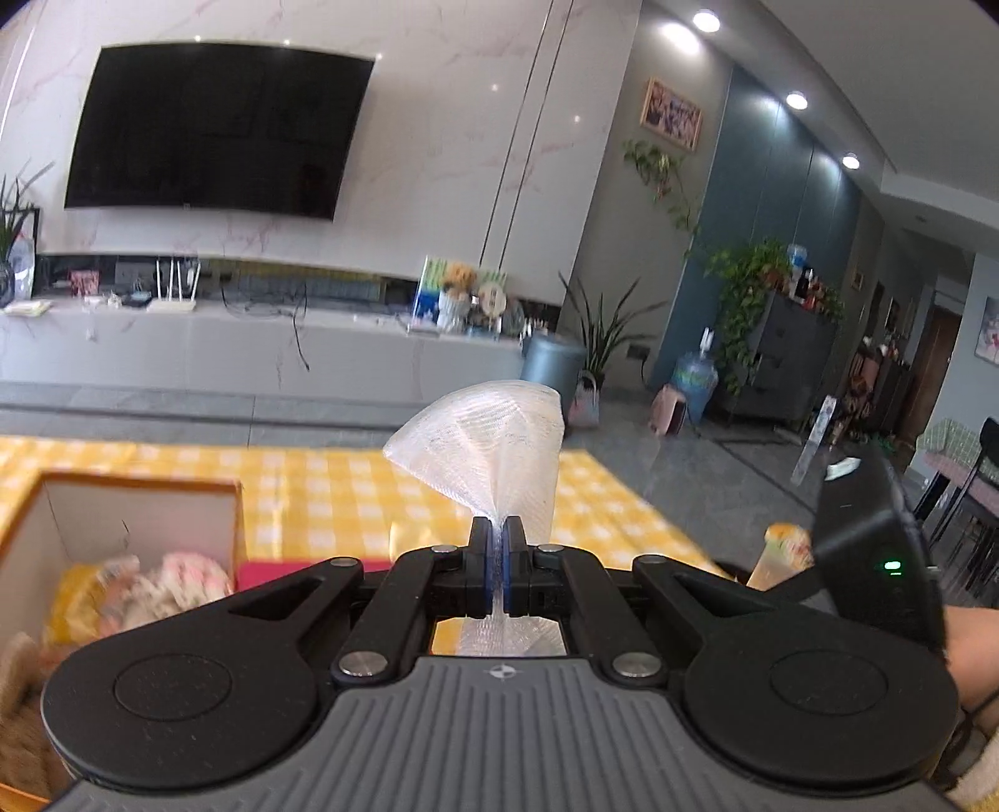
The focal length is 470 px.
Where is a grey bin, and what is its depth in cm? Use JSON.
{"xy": [552, 368], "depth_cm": 174.8}
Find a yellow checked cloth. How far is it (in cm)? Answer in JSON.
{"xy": [325, 493], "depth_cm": 52.1}
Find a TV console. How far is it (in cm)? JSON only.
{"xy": [250, 348], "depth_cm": 143.4}
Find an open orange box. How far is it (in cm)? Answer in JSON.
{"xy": [143, 501], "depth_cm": 29.6}
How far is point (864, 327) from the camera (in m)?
3.481
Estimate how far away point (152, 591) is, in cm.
26.1
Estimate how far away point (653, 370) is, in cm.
255.6
